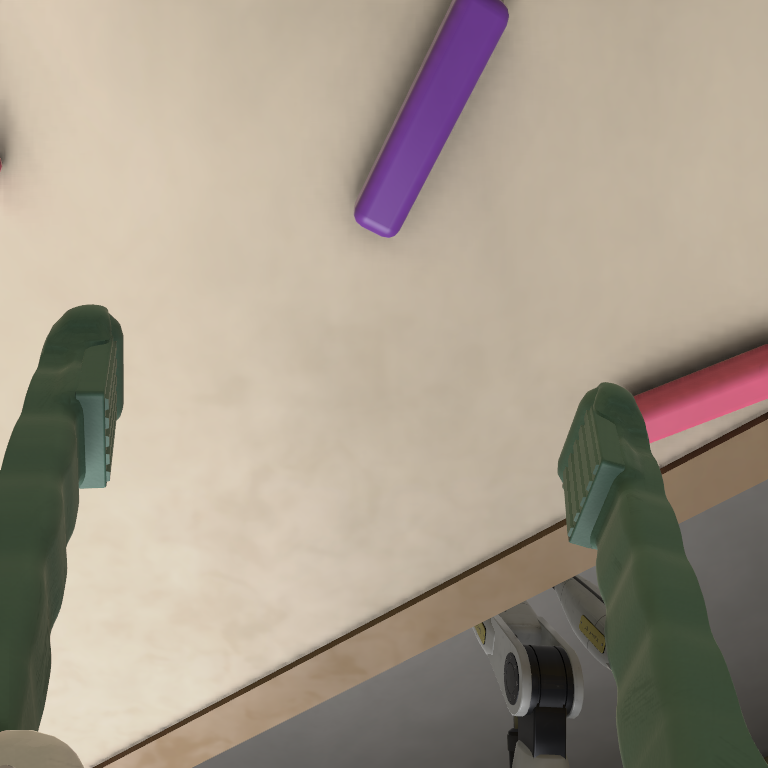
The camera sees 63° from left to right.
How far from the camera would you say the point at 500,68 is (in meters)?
0.260

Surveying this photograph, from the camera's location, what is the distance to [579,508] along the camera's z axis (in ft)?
0.500

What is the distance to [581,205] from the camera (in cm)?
28.7

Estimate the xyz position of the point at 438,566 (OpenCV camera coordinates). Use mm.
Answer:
(34, 114, 387)

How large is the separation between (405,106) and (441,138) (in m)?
0.019

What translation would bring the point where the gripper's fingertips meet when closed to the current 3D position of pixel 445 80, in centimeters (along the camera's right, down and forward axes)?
(3.2, -12.1, 6.5)

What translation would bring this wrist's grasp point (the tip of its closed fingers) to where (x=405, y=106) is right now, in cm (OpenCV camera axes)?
(1.7, -11.4, 7.2)

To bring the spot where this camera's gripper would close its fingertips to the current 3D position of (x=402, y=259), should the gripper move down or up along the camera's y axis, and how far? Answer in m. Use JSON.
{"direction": "up", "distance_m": 0.063}

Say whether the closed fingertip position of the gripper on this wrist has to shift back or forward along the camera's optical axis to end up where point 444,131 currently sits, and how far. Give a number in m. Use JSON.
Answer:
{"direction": "forward", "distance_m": 0.074}

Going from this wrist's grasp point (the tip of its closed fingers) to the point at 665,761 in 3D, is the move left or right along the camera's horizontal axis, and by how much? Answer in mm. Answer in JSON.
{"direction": "right", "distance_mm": 47}

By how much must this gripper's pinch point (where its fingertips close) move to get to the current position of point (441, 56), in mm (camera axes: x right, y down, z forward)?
(30, -129, 61)

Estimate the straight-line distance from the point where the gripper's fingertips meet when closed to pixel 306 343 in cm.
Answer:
14.3

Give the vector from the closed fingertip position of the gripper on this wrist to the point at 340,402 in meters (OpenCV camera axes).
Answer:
(-0.015, 0.007, 0.154)

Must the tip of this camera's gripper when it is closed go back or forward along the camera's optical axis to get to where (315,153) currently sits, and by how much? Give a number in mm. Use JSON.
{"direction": "forward", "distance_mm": 96}

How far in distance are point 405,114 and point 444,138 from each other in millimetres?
18

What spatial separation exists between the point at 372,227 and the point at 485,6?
92 mm

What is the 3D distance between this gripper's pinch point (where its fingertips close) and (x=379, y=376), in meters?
0.148

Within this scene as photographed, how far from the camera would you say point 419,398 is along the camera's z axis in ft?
1.086

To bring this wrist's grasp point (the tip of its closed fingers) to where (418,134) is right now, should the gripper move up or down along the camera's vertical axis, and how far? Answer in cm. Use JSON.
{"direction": "up", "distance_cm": 10.4}

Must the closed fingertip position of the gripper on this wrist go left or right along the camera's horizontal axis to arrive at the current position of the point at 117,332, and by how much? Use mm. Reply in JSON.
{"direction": "left", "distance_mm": 59}
